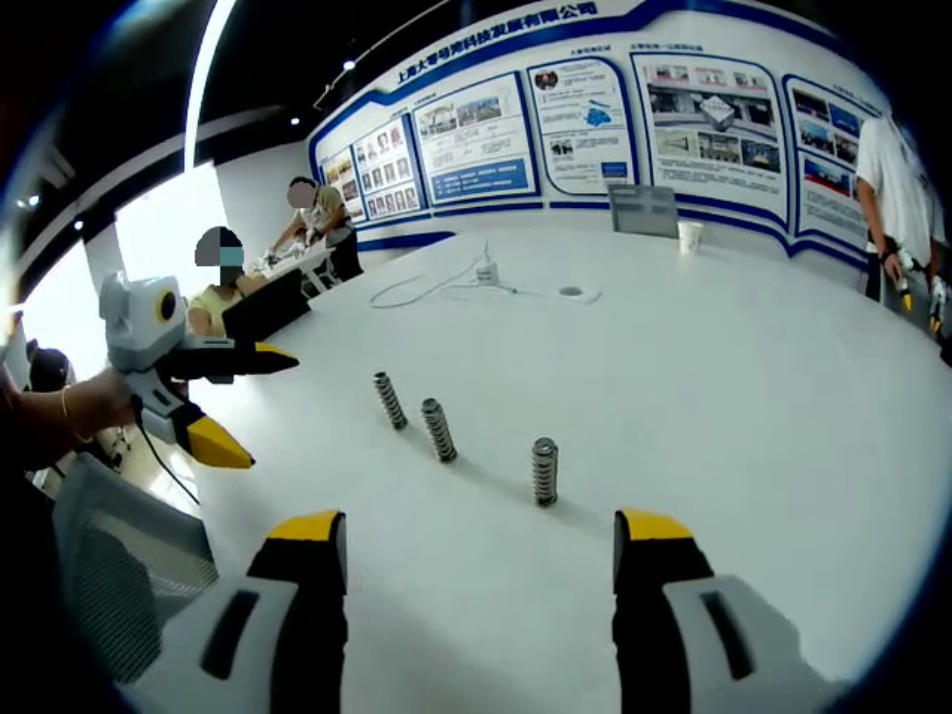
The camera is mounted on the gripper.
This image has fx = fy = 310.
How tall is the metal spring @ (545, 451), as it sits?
It's 56 mm tall.
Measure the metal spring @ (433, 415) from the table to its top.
It's 56 mm tall.
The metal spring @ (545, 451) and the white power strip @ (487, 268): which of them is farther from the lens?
It's the white power strip.
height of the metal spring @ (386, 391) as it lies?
It's 56 mm tall.
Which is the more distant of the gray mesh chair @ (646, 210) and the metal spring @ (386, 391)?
The gray mesh chair is farther.
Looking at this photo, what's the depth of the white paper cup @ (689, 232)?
Looks like 613 mm.
